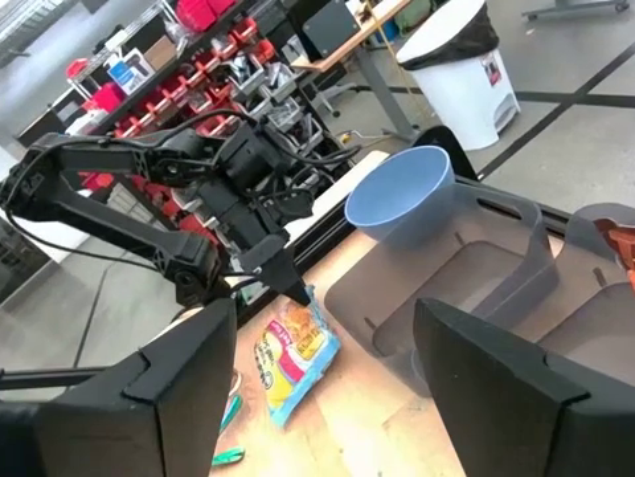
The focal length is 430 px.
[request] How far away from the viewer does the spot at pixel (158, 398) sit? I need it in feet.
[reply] 0.2
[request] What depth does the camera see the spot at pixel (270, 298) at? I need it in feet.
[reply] 2.2
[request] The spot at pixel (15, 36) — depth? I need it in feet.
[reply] 13.3
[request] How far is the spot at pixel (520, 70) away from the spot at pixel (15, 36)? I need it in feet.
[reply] 15.1
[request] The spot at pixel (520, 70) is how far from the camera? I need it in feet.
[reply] 8.4
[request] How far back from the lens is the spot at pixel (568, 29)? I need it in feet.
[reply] 8.4
